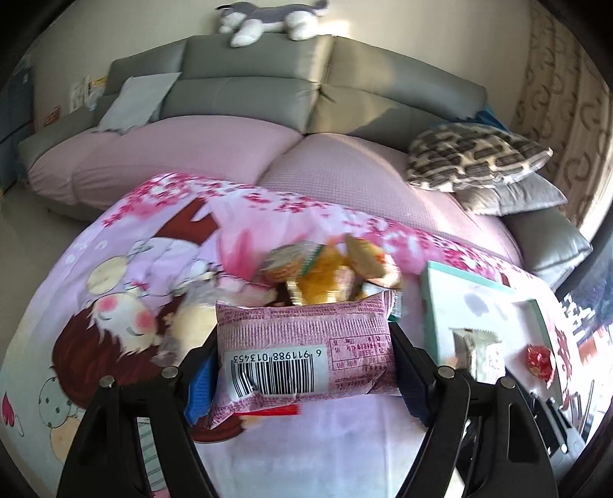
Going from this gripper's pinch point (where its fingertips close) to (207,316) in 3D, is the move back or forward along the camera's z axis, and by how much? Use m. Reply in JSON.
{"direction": "forward", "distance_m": 0.048}

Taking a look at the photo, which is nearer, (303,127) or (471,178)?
(471,178)

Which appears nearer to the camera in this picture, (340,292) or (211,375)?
(211,375)

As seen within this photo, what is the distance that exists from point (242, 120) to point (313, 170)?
516 mm

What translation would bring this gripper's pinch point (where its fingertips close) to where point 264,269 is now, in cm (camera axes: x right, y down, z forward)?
(-4.7, -2.9, 13.4)

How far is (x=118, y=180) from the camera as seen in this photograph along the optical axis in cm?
47.8

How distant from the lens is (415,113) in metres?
0.74

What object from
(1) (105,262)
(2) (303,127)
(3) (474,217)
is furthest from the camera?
(2) (303,127)

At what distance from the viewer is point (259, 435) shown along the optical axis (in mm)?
158

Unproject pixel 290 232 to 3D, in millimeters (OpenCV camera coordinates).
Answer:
(-22, -45, 339)

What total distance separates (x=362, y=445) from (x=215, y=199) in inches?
15.48

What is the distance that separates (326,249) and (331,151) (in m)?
0.46

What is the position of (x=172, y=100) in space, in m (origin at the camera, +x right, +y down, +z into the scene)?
(-0.647, -0.796, 0.803)

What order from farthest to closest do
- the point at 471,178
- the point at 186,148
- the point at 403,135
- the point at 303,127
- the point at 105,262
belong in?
the point at 303,127, the point at 403,135, the point at 186,148, the point at 471,178, the point at 105,262

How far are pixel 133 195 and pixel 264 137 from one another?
0.49 metres

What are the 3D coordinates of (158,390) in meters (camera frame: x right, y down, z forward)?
(-0.051, 0.044, 0.061)

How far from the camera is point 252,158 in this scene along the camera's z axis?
1.827ft

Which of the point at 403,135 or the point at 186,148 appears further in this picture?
the point at 403,135

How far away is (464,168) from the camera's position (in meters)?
0.44

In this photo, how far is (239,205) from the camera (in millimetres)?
361

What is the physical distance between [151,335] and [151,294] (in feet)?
0.16

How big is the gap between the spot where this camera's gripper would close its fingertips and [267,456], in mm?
130

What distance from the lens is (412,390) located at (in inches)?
2.97

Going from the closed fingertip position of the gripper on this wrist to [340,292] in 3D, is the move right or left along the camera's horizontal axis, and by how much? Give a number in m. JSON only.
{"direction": "right", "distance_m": 0.034}

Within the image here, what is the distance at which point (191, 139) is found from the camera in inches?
23.15

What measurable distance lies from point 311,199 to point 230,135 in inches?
17.49

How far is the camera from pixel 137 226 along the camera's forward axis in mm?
281
